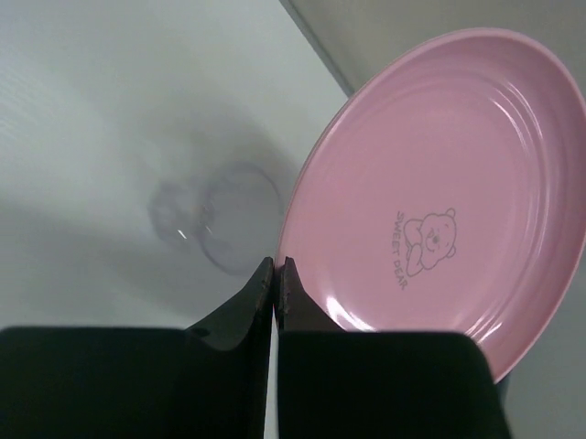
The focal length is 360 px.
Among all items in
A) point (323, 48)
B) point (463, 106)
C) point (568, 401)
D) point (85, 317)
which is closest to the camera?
point (463, 106)

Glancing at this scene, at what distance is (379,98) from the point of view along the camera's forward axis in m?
0.143

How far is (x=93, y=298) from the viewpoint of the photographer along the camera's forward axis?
0.280 m

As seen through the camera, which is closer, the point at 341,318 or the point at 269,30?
the point at 341,318

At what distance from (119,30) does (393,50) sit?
0.302 meters

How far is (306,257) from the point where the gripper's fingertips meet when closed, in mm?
14

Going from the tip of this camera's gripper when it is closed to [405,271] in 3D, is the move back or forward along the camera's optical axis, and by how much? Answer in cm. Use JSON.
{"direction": "forward", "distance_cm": 4.0}

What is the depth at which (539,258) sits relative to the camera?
0.220 meters

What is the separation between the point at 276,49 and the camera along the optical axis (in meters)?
0.394

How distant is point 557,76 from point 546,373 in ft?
2.603

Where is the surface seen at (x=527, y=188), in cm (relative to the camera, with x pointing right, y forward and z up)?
(13.7, 20.7, 2.0)

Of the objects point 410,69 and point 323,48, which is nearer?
point 410,69

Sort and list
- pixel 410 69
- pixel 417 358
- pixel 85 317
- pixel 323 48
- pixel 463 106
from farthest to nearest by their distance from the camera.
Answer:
pixel 323 48, pixel 85 317, pixel 463 106, pixel 410 69, pixel 417 358

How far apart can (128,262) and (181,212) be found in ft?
0.206

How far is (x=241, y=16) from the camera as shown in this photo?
357 millimetres

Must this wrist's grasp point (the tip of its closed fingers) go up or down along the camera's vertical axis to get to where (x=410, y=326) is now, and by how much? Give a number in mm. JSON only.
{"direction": "down", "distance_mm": 42}

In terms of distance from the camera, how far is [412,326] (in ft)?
0.668

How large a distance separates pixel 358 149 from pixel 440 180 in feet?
0.183

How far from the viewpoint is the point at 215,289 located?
363mm

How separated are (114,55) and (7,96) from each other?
0.081 metres

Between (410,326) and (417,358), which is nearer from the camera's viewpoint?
(417,358)

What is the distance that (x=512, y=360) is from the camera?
0.217 meters

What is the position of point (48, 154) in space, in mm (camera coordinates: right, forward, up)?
(-172, 249, 48)

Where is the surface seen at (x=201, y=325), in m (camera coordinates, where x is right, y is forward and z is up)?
(-0.020, 0.079, -0.023)

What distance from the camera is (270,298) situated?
0.320ft

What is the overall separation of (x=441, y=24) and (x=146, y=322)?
414mm

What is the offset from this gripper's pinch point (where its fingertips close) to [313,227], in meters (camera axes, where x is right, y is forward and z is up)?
(0.015, 0.005, 0.015)
